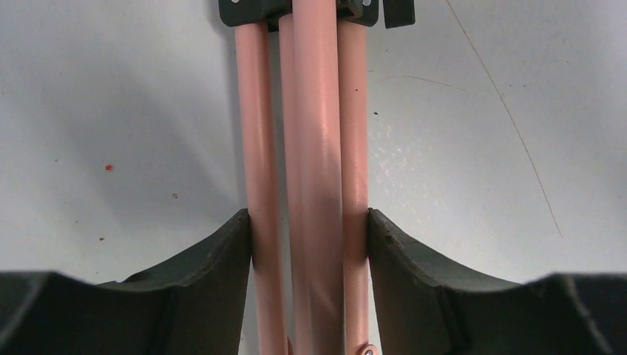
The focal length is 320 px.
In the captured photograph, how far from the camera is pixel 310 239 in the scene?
10.9cm

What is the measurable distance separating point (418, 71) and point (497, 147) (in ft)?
0.20

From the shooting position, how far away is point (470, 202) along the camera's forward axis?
0.17 meters

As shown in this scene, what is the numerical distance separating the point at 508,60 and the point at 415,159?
0.224ft

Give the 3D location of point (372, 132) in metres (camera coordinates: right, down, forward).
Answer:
(0.028, -0.022, 0.155)

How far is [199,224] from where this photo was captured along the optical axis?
0.498 ft

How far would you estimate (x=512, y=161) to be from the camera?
169 millimetres

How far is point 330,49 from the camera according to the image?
0.10 meters

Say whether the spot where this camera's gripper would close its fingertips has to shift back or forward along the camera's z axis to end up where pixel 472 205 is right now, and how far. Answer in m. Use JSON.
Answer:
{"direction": "forward", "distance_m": 0.022}

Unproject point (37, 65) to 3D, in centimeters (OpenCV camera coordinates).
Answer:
(-11.5, -4.6, 13.0)

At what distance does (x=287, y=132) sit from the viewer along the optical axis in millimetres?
120

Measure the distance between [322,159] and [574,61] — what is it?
0.15 m

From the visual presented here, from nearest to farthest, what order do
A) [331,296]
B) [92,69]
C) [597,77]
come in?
[331,296], [92,69], [597,77]

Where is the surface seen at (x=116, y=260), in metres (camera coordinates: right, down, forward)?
(-0.094, 0.039, 0.149)

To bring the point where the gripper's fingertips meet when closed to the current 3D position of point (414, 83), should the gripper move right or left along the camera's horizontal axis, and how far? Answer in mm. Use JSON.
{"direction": "right", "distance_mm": 49}

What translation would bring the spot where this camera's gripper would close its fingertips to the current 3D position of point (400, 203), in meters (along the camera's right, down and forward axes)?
(0.045, -0.006, 0.015)

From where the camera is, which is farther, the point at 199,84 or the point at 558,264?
the point at 558,264

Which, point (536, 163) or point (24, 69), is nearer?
point (24, 69)

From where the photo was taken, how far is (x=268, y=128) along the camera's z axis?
129 millimetres

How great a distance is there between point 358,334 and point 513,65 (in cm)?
15.1

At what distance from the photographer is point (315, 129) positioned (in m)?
0.10

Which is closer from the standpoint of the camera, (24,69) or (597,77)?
(24,69)

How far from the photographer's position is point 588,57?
0.540ft

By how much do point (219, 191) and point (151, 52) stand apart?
6.7cm

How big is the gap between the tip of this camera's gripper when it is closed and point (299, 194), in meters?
0.04

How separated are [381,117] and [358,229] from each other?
0.06 metres

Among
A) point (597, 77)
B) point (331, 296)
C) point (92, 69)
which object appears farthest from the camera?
point (597, 77)
